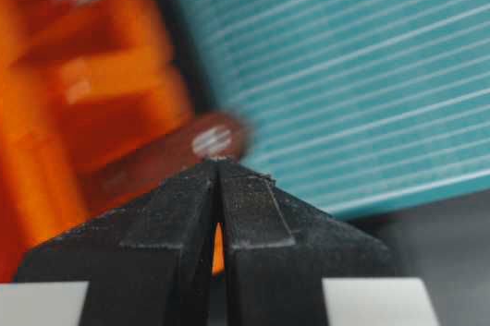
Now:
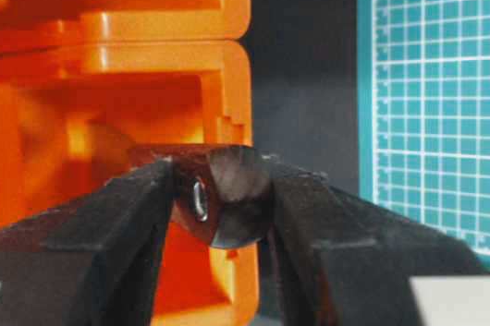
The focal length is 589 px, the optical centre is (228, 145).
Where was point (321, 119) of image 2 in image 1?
hidden
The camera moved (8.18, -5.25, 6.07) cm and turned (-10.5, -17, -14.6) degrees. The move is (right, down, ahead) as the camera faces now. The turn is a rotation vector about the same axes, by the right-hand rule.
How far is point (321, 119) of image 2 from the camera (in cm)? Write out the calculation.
Same point in image 1: hidden, so can't triangulate
Depth ~ 37.7 cm
